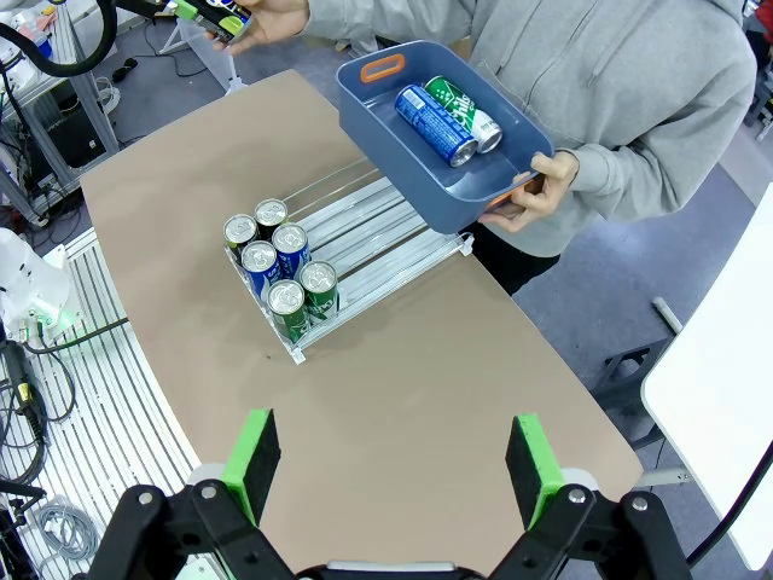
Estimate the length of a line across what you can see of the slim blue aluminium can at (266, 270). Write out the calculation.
Physical size ≈ 4.6 cm
Edge pixels: (249, 274), (280, 267)
Apparent size = √((280 − 249)² + (274 − 267)²) = 32 px
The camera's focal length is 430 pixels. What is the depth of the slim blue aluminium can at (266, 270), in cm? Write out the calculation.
Depth = focal length × physical size / apparent size = 430 × 4.6 / 32 = 61.8 cm
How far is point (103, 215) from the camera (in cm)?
77.0
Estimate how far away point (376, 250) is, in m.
0.78
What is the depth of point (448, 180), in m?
0.59
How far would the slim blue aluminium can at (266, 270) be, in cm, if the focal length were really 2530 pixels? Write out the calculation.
Depth = focal length × physical size / apparent size = 2530 × 4.6 / 32 = 363.7 cm
